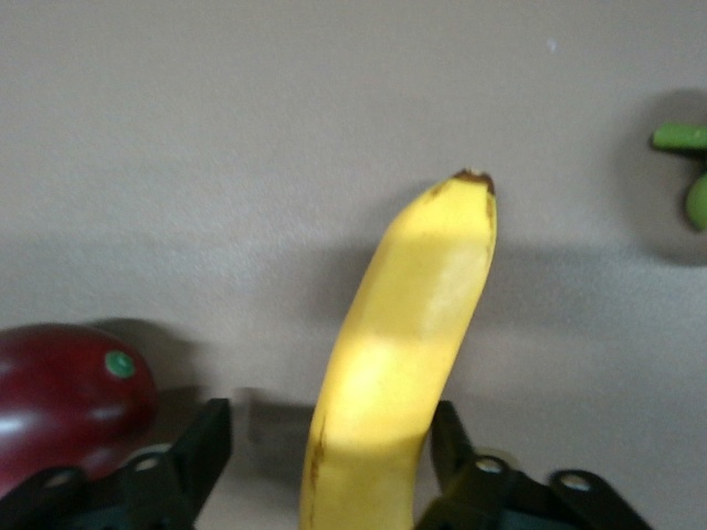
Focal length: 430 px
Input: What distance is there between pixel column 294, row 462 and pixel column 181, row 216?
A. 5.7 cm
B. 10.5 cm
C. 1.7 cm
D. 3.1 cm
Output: B
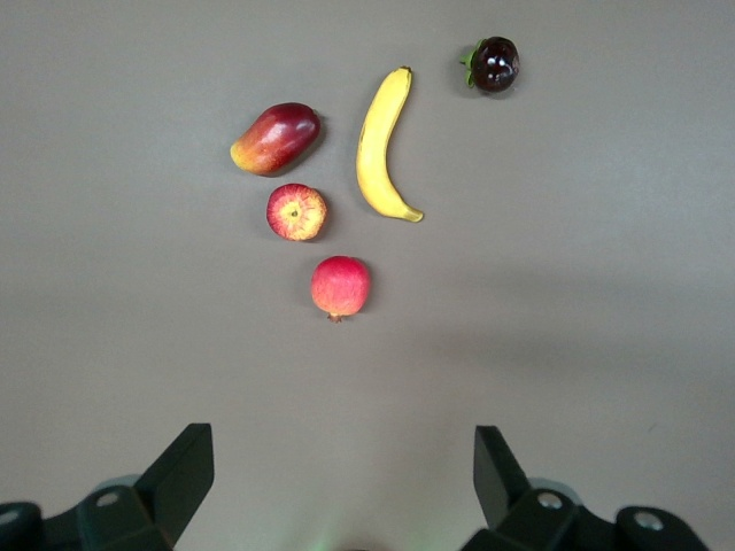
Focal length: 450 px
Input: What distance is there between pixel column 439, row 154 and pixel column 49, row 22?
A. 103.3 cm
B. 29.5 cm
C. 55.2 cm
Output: C
